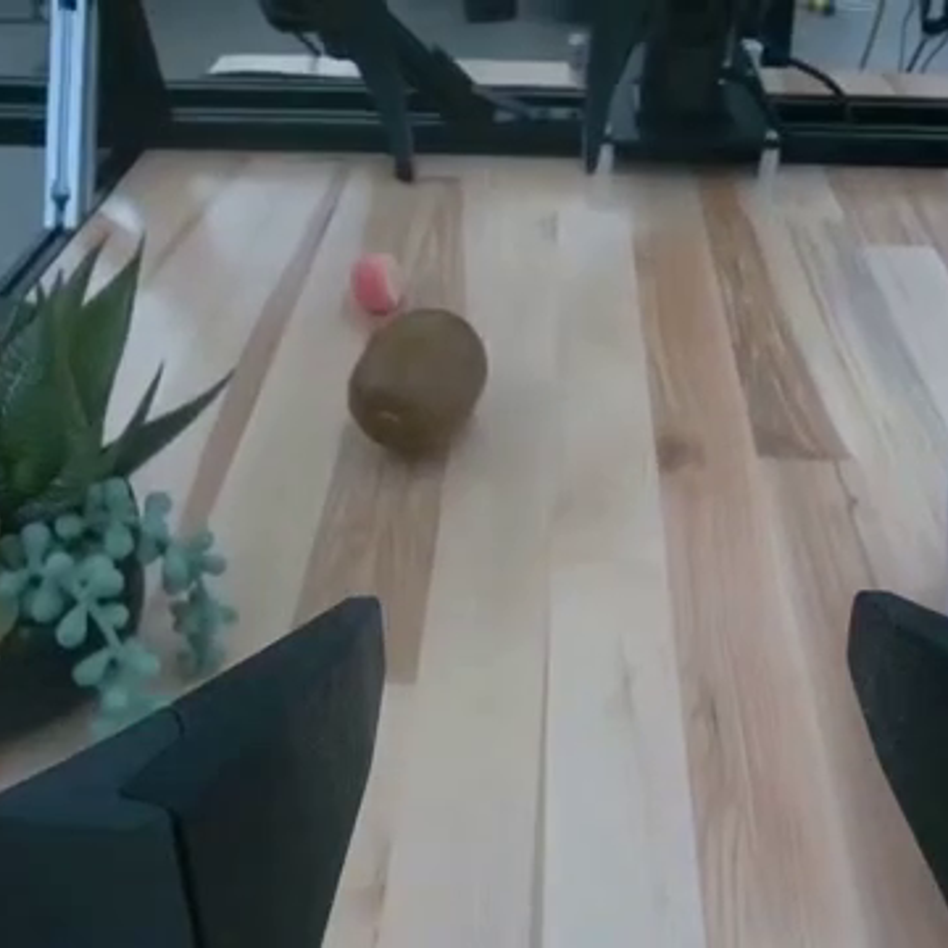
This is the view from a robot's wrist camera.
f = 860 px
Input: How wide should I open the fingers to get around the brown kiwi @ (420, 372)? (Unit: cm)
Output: Roughly 4.8 centimetres
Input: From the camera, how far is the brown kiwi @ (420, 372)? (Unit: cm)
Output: Roughly 33.7 centimetres
